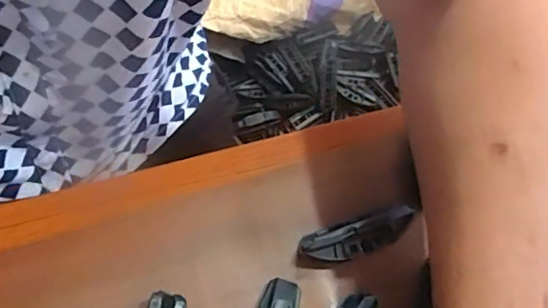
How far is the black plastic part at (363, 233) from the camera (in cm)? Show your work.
Endpoints: (297, 253), (415, 214)
True span ≈ 7.4 cm
Apparent span = sqrt((415 - 297)^2 + (253 - 214)^2) = 124 px
Focal length ≈ 540 px
Depth = focal length * true span / apparent span = 540 * 7.4 / 124 = 32.2 cm
